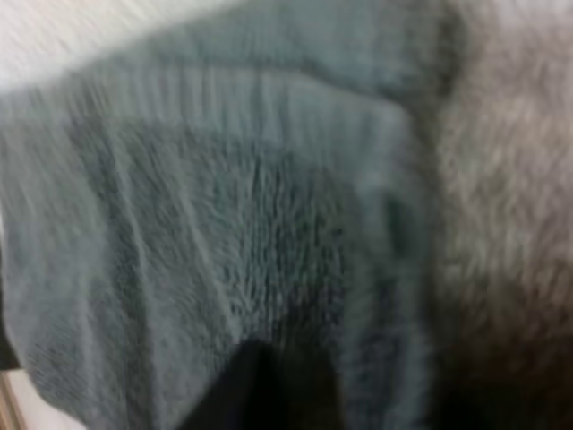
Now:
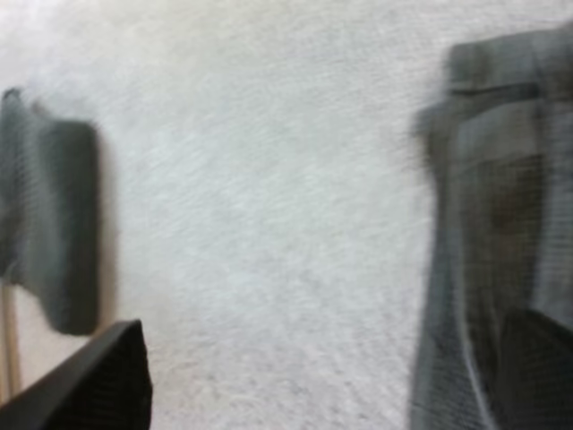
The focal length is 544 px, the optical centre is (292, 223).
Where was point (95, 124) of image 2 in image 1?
out of view
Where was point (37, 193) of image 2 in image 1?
out of view
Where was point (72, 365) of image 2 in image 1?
on the gripper
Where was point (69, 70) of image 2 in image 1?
out of view
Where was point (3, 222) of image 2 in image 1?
out of view
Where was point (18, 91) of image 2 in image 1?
out of view
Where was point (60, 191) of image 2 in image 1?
out of view
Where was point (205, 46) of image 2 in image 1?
out of view
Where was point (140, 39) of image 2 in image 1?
out of view
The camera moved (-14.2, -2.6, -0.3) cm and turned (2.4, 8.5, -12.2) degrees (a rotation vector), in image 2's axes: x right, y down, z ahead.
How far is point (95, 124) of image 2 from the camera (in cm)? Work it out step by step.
In image 1: out of view, so can't triangulate
Depth ~ 35.2 cm
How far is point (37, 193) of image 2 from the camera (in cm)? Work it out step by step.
In image 1: out of view, so can't triangulate
Depth ~ 36.6 cm
